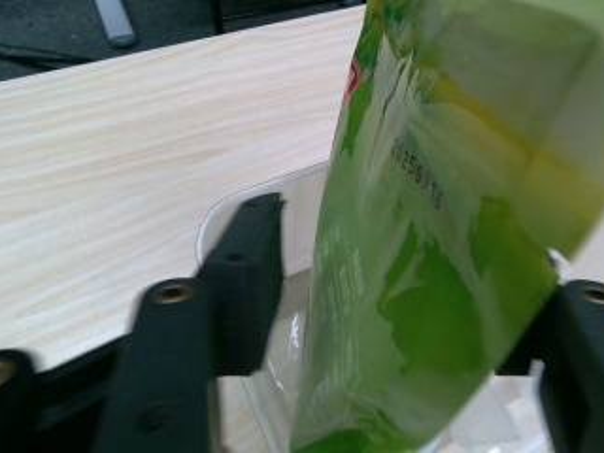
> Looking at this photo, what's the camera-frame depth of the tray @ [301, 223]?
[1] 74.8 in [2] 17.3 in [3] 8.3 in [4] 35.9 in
3
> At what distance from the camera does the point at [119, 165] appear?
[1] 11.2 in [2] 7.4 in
1
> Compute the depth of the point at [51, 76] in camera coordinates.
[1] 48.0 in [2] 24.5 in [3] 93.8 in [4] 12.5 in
4
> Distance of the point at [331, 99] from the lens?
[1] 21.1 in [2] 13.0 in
2
